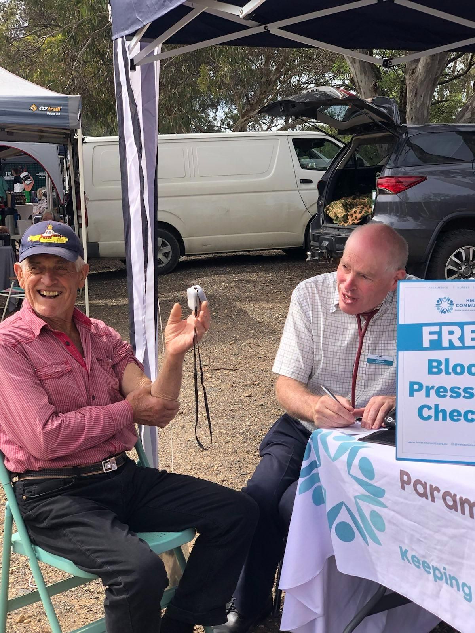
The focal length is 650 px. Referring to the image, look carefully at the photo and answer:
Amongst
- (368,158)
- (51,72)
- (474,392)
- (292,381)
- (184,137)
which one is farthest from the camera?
(51,72)

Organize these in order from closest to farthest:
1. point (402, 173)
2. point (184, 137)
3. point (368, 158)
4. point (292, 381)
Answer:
point (292, 381) → point (402, 173) → point (368, 158) → point (184, 137)

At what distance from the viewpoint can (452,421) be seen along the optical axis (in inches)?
61.0

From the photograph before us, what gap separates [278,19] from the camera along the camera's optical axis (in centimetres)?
322

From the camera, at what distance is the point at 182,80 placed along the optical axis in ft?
54.3

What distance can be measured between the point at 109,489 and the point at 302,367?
0.80m

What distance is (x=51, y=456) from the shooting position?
1.92m

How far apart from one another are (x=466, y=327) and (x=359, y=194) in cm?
669

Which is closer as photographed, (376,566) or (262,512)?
(376,566)

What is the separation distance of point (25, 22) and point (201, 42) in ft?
57.5

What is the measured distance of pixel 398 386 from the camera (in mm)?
1563

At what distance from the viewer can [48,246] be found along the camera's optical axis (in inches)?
82.0

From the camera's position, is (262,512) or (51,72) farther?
(51,72)

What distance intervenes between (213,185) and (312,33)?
20.2ft

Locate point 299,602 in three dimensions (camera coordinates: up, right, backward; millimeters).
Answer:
(-841, 182, -1918)

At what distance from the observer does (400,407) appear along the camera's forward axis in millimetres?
1557

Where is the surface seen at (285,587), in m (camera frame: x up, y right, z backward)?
(-0.77, 0.14, -1.86)

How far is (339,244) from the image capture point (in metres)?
7.19

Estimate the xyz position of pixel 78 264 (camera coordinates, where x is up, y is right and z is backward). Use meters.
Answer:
(0.18, -0.53, -2.19)

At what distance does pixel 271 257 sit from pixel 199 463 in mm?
7569

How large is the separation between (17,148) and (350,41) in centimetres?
1085

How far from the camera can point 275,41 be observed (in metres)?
3.61

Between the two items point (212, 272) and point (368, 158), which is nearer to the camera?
point (368, 158)
